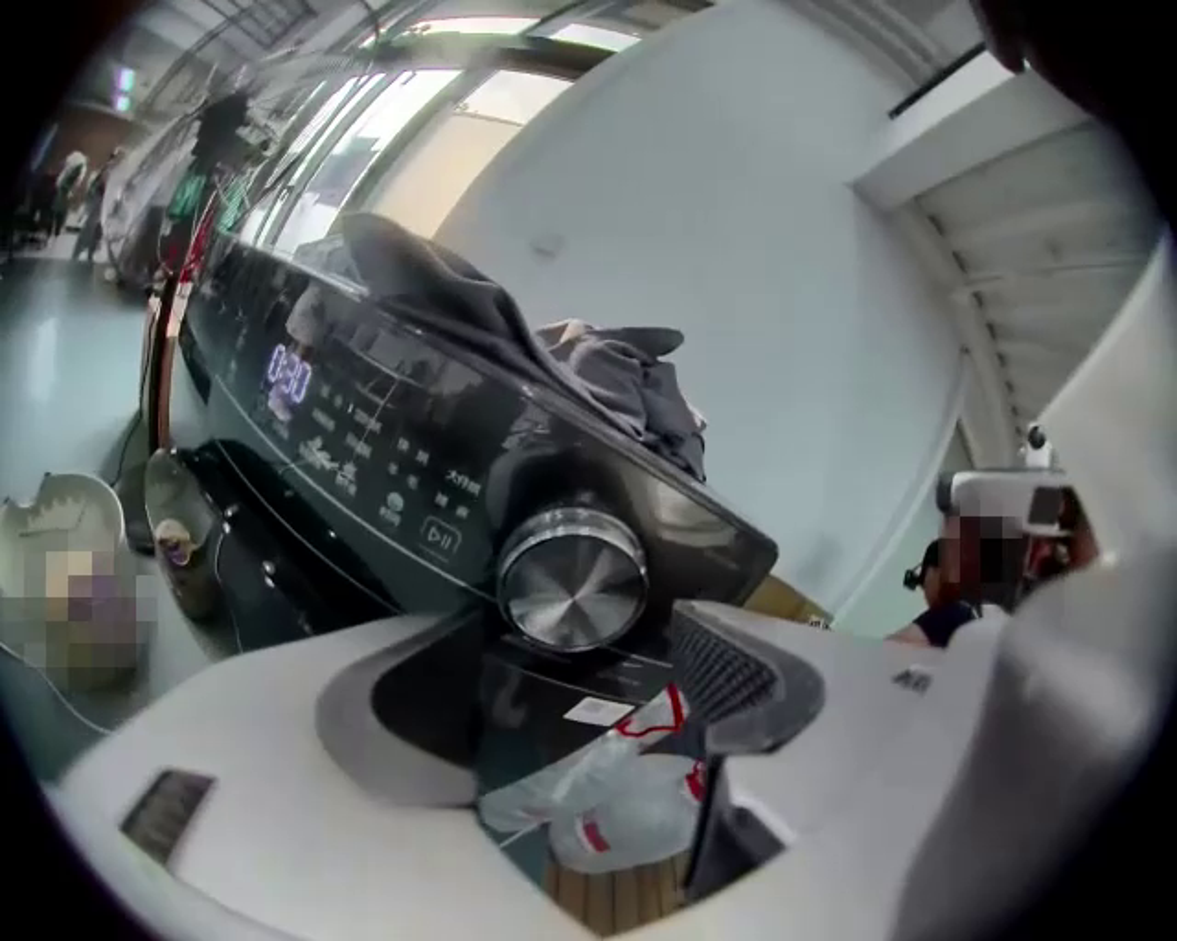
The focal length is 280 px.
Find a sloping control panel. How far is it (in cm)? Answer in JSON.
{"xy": [350, 432], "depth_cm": 10.4}
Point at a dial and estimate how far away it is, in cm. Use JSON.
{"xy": [574, 579], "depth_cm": 10.2}
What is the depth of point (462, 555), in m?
0.117
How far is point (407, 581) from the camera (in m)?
0.118
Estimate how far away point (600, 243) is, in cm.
72.7
